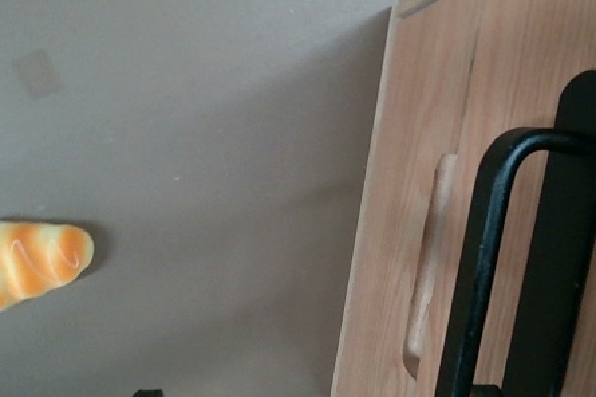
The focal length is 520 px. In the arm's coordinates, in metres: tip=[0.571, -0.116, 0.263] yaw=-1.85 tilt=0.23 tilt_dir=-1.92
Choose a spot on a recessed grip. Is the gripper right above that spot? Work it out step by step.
Recessed grip: at (423, 264)
Where the gripper would land: (263, 216)
Gap right in the picture ~ 0.078 m
Gap up in the picture ~ -0.004 m
Picture right, in the arm's axes = (cos(yaw), sin(yaw)) = (cos(-1.85), sin(-1.85)) = (-0.276, -0.961)
Picture up, in the arm's axes = (-sin(yaw), cos(yaw)) = (0.961, -0.276)
Move = gap right * picture right + gap up * picture up = 0.078 * (-0.276, -0.961) + (-0.004) * (0.961, -0.276) = (-0.025, -0.074) m
Target = tip + move = (0.571, -0.116) + (-0.025, -0.074) = (0.546, -0.190) m
Distance to move = sqrt((-0.025)**2 + (-0.074)**2) = 0.078 m
Lined up (within 0.02 m)? 0.078 >= 0.02, so no
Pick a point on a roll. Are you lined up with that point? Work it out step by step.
Roll: at (2, 274)
Where the gripper would land: (263, 216)
Gap right in the picture ~ -0.174 m
Gap up in the picture ~ -0.022 m
Picture right, in the arm's axes = (cos(yaw), sin(yaw)) = (cos(-1.85), sin(-1.85)) = (-0.276, -0.961)
Picture up, in the arm's axes = (-sin(yaw), cos(yaw)) = (0.961, -0.276)
Move = gap right * picture right + gap up * picture up = -0.174 * (-0.276, -0.961) + (-0.022) * (0.961, -0.276) = (0.027, 0.173) m
Target = tip + move = (0.571, -0.116) + (0.027, 0.173) = (0.598, 0.057) m
Distance to move = sqrt(0.027**2 + 0.173**2) = 0.175 m
Lined up (within 0.02 m)? 0.175 >= 0.02, so no
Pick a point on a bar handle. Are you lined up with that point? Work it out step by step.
Bar handle: at (482, 246)
Where the gripper would land: (263, 216)
Gap right in the picture ~ 0.061 m
Gap up in the picture ~ 0.034 m, ignoring height (the point only appears below the landing spot because of the viewpoint)
Picture right, in the arm's axes = (cos(yaw), sin(yaw)) = (cos(-1.85), sin(-1.85)) = (-0.276, -0.961)
Picture up, in the arm's axes = (-sin(yaw), cos(yaw)) = (0.961, -0.276)
Move = gap right * picture right + gap up * picture up = 0.061 * (-0.276, -0.961) + 0.034 * (0.961, -0.276) = (0.016, -0.068) m
Target = tip + move = (0.571, -0.116) + (0.016, -0.068) = (0.587, -0.184) m
Distance to move = sqrt(0.016**2 + (-0.068)**2) = 0.070 m
Lined up (within 0.02 m)? 0.070 >= 0.02, so no
